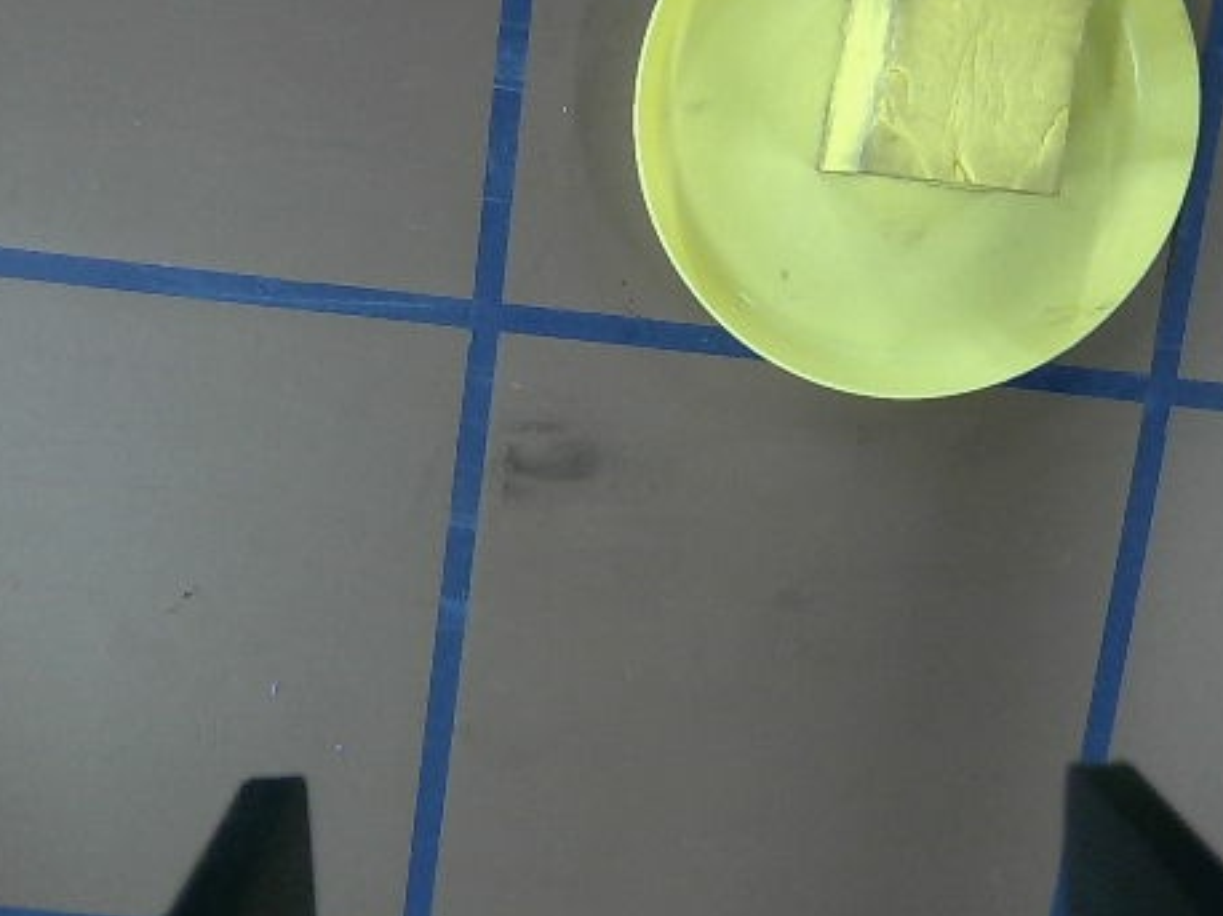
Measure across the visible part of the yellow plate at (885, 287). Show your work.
Actual size ~ 18.5 cm
Opposite edges: (636, 108), (1197, 108)
Size in the image = 1197 - 636 = 561 px
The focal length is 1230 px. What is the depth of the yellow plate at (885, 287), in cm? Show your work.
Distance = focal length * actual size / size in the image = 1230 * 18.5 / 561 = 40.6 cm
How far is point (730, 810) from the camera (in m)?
0.448
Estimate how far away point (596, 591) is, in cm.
43.5
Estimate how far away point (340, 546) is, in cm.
43.0
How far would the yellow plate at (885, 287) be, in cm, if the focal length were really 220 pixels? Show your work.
Distance = focal length * actual size / size in the image = 220 * 18.5 / 561 = 7.3 cm
